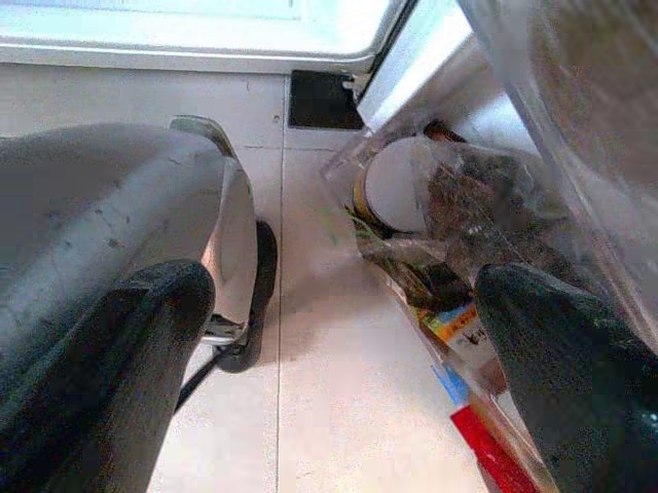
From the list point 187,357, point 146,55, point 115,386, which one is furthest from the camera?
point 146,55

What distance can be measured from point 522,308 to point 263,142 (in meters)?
0.504

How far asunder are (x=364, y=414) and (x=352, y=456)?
62mm

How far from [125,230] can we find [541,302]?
3.77 inches

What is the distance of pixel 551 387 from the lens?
2.97 inches

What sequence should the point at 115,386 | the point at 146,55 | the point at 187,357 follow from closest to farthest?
the point at 115,386, the point at 187,357, the point at 146,55

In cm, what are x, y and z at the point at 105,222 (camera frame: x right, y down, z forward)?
(-5.4, -0.5, 10.0)

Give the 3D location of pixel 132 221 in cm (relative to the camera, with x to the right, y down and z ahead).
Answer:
(-5.1, -0.5, 10.8)

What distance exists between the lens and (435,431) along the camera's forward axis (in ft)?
1.860

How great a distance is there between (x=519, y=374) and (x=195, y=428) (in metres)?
0.577

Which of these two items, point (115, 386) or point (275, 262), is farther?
point (275, 262)

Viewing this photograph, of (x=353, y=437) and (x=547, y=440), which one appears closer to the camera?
(x=547, y=440)

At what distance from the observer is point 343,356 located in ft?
1.890

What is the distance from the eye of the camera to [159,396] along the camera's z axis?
0.075 metres

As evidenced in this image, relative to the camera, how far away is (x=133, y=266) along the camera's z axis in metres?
0.106

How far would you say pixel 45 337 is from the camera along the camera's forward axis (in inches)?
2.96

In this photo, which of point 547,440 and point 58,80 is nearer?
point 547,440

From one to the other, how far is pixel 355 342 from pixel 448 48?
0.397 m

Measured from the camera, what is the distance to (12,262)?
0.255ft

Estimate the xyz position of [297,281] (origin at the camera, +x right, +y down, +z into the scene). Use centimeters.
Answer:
(-4.4, 5.6, 57.8)

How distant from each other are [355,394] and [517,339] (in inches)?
20.71

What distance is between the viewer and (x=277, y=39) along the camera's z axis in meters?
0.501

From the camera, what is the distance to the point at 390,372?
1.879ft
